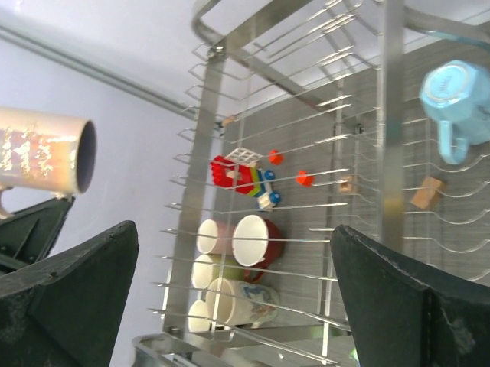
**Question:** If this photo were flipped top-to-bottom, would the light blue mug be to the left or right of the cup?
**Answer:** Right

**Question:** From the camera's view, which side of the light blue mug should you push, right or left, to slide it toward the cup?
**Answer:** Right

